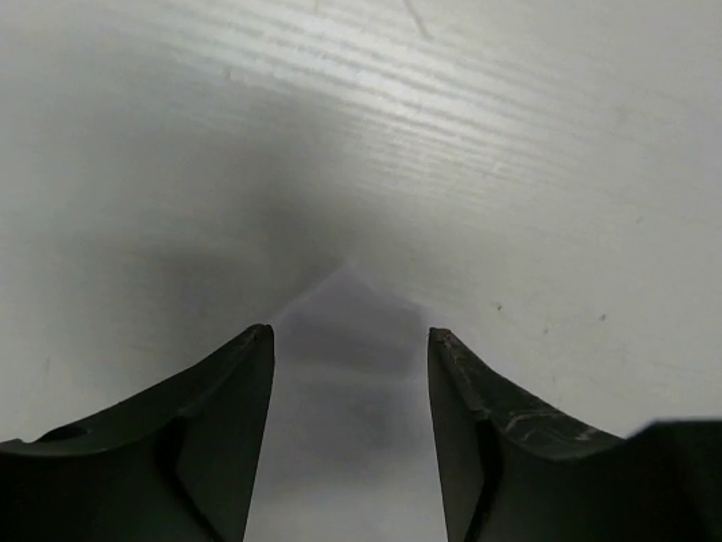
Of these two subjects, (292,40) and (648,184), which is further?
(648,184)

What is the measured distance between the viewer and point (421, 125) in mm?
151

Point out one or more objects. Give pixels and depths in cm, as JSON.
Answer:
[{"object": "white cloth", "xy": [350, 371], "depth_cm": 16.9}]

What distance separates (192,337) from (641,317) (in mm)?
146

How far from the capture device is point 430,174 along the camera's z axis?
6.11 inches

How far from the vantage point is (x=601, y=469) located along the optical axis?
0.043 metres

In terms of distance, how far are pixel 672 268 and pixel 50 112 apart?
191 millimetres

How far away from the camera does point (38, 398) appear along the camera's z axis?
160 mm

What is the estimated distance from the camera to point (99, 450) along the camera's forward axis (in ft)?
0.206

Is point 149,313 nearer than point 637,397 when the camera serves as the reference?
Yes

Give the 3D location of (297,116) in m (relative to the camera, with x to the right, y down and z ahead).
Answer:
(-0.017, -0.042, 0.147)

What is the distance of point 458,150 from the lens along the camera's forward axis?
0.507 ft

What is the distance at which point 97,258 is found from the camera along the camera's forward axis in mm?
151

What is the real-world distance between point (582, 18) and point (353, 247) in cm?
9.1

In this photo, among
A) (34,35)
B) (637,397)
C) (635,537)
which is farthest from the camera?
(637,397)

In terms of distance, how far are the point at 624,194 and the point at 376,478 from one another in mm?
123

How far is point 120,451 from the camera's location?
0.064m

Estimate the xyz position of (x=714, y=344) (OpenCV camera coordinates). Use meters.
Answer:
(0.124, 0.026, 0.183)
